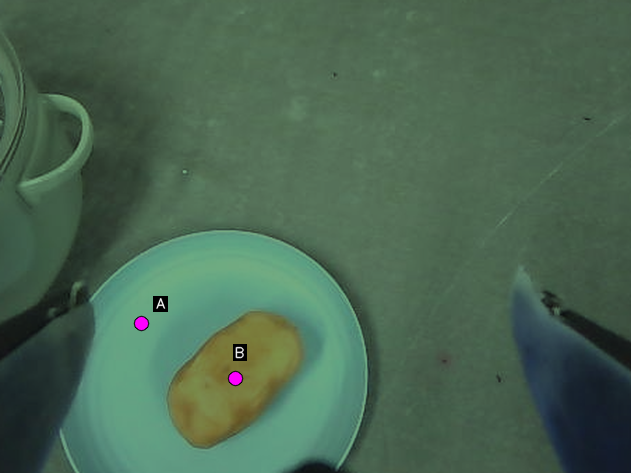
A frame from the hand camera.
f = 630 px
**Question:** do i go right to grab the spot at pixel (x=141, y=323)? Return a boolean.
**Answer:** false

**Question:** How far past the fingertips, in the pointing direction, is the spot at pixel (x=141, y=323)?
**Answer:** 262 millimetres

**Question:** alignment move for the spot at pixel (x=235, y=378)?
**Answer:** 41 millimetres to the left / 173 millimetres down

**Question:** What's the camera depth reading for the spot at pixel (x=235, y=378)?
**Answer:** 374 millimetres

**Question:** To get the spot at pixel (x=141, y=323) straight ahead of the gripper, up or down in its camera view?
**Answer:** down

